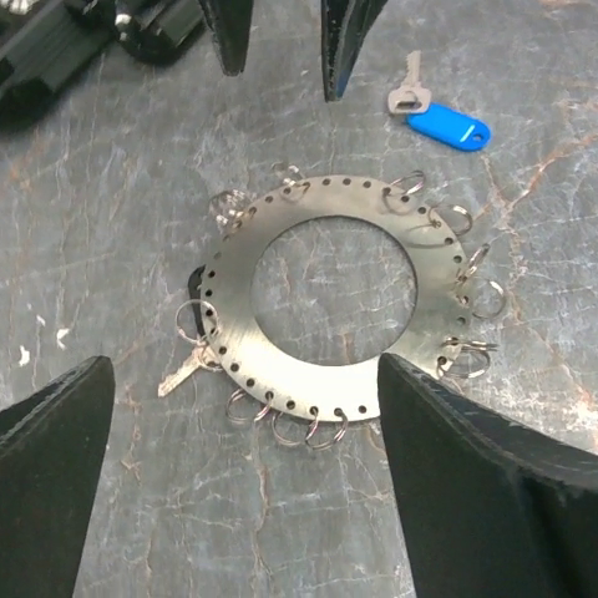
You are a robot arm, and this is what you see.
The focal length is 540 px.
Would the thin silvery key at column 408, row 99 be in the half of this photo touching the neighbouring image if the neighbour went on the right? Yes
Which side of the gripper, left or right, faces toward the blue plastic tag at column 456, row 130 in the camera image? Right
